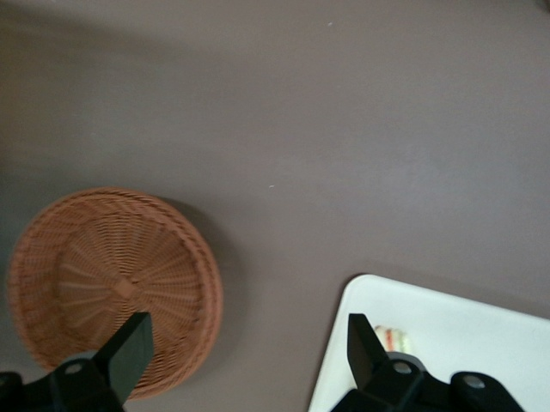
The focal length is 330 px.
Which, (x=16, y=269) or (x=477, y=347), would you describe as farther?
(x=477, y=347)

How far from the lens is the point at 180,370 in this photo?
1.462 ft

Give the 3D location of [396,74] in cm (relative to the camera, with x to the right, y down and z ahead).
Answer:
(16.3, -18.6, 45.3)

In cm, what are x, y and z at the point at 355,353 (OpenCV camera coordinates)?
(3.1, 5.7, 13.2)

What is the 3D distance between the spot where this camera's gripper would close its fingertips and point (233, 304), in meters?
0.342

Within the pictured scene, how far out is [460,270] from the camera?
1.553 ft

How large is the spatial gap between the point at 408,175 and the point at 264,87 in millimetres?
236

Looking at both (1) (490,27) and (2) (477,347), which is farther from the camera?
(2) (477,347)

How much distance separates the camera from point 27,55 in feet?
1.541

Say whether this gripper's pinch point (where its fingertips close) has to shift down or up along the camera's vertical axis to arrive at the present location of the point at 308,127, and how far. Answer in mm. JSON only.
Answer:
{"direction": "up", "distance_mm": 168}

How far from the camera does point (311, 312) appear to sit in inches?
19.20

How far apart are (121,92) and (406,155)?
41.1 cm

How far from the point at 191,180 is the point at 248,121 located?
117 millimetres

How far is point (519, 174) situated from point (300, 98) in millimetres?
321

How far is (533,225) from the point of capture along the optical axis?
0.464 meters

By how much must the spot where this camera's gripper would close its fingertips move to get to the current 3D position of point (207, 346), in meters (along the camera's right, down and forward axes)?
(-0.080, 0.127, 0.274)

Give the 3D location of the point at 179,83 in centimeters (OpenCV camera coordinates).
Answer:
(-13.7, -17.8, 46.5)

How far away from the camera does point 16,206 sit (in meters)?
0.490

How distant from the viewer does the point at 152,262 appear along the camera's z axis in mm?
470

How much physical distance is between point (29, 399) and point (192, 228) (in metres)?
0.329

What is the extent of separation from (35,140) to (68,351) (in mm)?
310

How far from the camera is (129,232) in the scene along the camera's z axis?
473mm

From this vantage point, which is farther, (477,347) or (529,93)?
(477,347)

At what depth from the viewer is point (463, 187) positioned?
0.463 m

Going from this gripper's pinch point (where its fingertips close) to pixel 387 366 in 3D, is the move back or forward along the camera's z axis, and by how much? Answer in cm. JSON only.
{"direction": "back", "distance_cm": 5.8}
